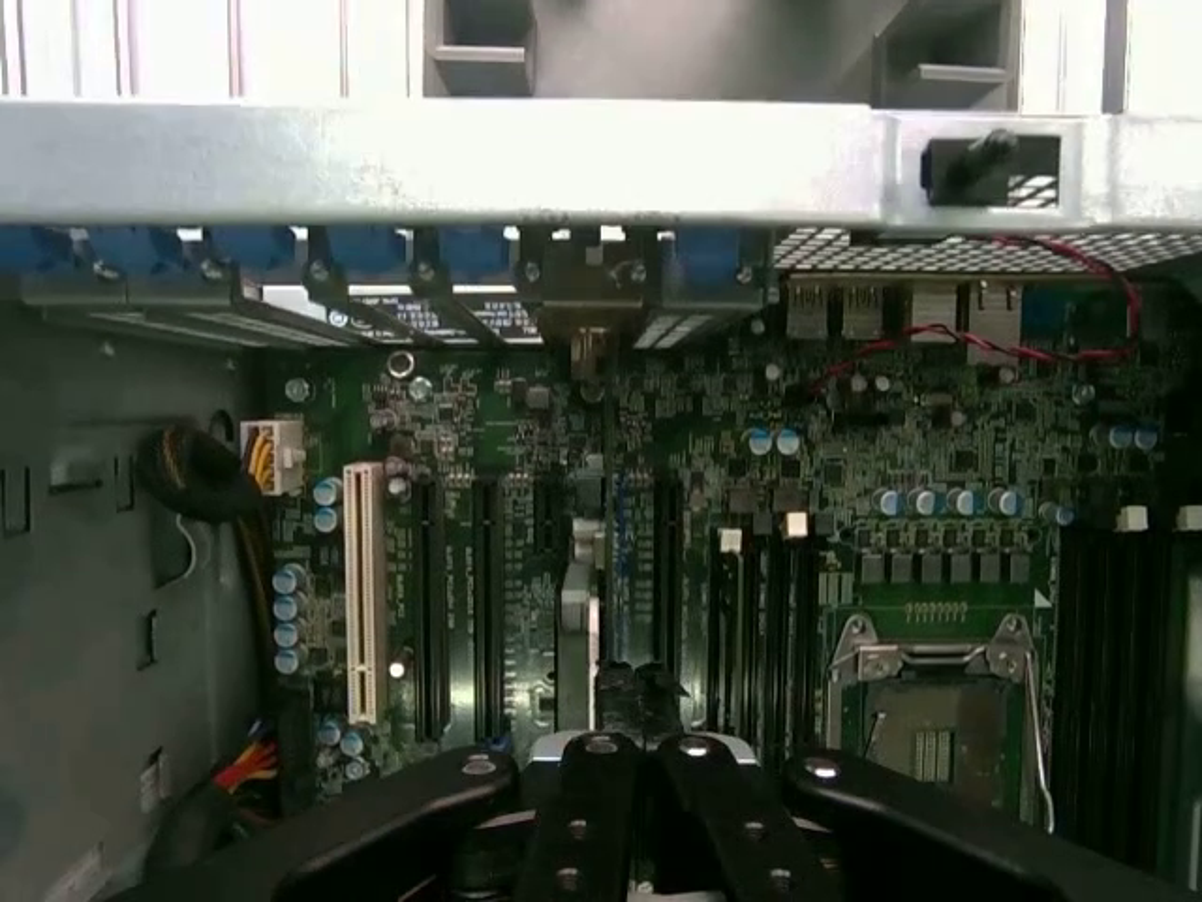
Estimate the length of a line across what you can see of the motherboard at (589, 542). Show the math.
Physical size ≈ 27.4 cm
Opposite edges: (274, 534), (1059, 554)
Size in pixels = √((1059 − 274)² + (554 − 534)²) = 785 px
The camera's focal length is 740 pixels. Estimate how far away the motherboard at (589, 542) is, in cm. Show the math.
Depth = focal length × physical size ÷ size in pixels = 740 × 27.4 ÷ 785 = 25.8 cm
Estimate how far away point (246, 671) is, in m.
0.248
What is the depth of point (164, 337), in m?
0.195
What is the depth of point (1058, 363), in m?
0.255
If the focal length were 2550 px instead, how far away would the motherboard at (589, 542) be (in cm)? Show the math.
Depth = focal length × physical size ÷ size in pixels = 2550 × 27.4 ÷ 785 = 89.0 cm
